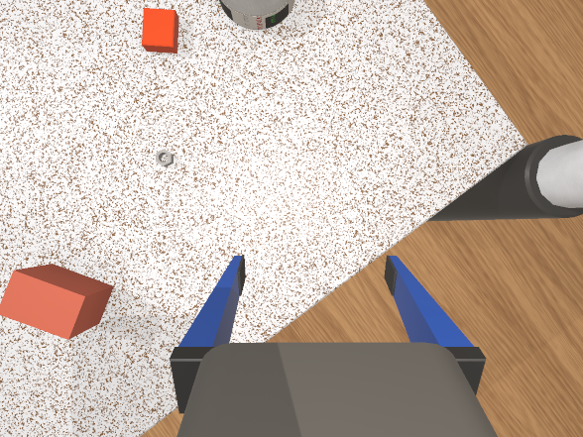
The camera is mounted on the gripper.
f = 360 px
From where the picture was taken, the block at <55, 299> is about 34 centimeters away.
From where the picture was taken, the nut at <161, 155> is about 40 centimeters away.
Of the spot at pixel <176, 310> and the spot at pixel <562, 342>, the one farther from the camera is the spot at pixel <562, 342>.
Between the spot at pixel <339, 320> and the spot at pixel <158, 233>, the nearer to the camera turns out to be the spot at pixel <158, 233>.
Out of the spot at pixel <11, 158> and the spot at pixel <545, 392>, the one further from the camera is the spot at pixel <545, 392>.
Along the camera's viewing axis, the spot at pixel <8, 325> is 40 centimeters out.
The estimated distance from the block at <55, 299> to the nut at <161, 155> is 17 centimeters.
